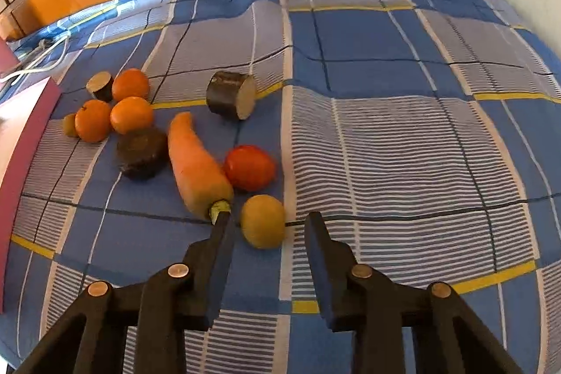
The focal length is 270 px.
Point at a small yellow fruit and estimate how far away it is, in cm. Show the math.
Pixel: (261, 214)
Edge pixels: (262, 194), (262, 248)
Apparent size = 248 - 194 = 54 px
True size ~ 2.9 cm
Depth = focal length * true size / apparent size = 270 * 2.9 / 54 = 14.5 cm
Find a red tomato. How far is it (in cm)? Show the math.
Pixel: (248, 168)
Edge pixels: (230, 150), (266, 185)
Apparent size = sqrt((266 - 230)**2 + (185 - 150)**2) = 50 px
True size ~ 3.0 cm
Depth = focal length * true size / apparent size = 270 * 3.0 / 50 = 16.2 cm
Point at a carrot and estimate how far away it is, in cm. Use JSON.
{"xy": [202, 184], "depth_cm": 14.8}
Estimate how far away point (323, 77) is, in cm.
22.6
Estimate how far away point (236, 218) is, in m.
0.157
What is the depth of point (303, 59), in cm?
22.8
